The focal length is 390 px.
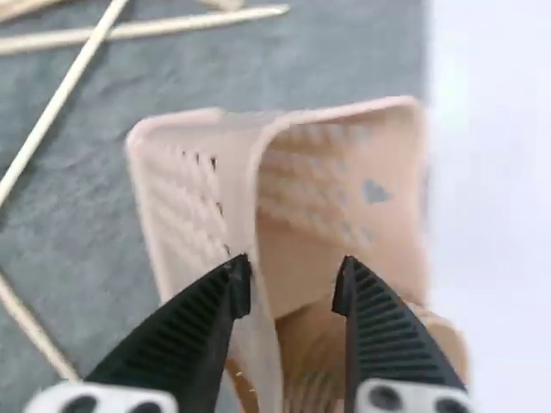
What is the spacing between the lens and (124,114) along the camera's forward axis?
0.766 feet

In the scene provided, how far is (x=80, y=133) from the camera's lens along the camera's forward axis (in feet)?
0.736

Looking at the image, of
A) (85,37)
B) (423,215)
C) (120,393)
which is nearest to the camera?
(120,393)

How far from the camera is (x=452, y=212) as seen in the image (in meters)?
0.366

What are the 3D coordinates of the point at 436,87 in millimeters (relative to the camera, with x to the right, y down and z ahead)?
(137, -108, 351)

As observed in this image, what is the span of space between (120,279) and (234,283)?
0.168 m

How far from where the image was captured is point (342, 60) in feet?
0.991

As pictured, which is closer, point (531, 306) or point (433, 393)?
point (433, 393)

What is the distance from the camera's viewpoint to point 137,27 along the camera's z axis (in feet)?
0.738

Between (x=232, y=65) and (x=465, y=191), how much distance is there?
23.2cm

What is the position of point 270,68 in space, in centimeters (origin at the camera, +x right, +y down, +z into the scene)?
(-0.9, -9.8, 27.4)

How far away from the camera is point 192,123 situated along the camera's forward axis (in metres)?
0.247

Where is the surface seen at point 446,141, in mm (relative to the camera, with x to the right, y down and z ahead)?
(147, -59, 354)

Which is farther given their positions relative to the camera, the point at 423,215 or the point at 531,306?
the point at 423,215

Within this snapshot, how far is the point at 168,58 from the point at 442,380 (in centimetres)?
22.7

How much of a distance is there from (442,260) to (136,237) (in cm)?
28.9

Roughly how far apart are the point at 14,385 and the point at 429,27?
40.6 cm

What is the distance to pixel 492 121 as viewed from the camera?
1.040 ft

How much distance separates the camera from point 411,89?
1.133 ft

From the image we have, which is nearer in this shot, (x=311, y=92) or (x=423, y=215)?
(x=311, y=92)

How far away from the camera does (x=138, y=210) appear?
0.251 meters

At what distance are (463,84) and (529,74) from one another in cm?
5.2

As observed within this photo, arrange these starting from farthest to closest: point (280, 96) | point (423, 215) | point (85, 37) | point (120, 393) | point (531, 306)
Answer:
point (423, 215)
point (531, 306)
point (280, 96)
point (85, 37)
point (120, 393)
